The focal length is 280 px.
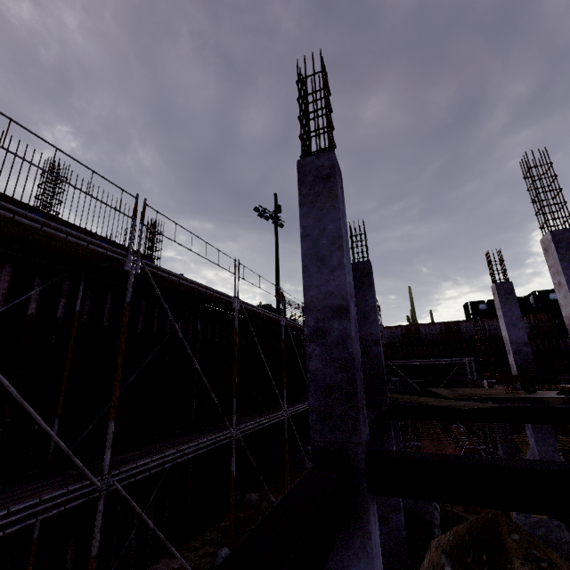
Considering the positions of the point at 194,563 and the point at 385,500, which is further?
the point at 194,563

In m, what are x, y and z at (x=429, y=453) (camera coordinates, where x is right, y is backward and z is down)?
(1.64, -3.24, 1.92)

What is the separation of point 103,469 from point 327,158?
6.18 m

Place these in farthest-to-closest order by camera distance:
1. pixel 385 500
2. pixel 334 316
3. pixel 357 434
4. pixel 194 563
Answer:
pixel 194 563 > pixel 385 500 > pixel 334 316 > pixel 357 434

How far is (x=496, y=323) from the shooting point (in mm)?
29688

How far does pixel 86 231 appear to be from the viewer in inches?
464

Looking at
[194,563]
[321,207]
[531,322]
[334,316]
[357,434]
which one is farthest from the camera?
[531,322]

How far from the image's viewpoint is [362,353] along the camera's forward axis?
8.15 meters

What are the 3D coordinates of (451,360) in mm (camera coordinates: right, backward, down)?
(9047, -15523, 4099)

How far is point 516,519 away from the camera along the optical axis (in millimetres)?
9820

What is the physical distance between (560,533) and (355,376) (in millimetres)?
11685

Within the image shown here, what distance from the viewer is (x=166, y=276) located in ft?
21.7

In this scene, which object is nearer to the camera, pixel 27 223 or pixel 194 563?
pixel 27 223

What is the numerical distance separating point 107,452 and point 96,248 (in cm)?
352

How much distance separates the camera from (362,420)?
3.40 meters

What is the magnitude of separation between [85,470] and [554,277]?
10826 millimetres

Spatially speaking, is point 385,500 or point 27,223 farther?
point 385,500

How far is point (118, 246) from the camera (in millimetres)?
13148

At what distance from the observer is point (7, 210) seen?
416 cm

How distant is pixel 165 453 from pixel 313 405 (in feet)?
13.8

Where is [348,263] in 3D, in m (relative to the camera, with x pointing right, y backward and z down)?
(0.92, -4.11, -0.31)

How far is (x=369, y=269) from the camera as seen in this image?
8703mm

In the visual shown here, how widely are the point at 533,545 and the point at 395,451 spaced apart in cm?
267
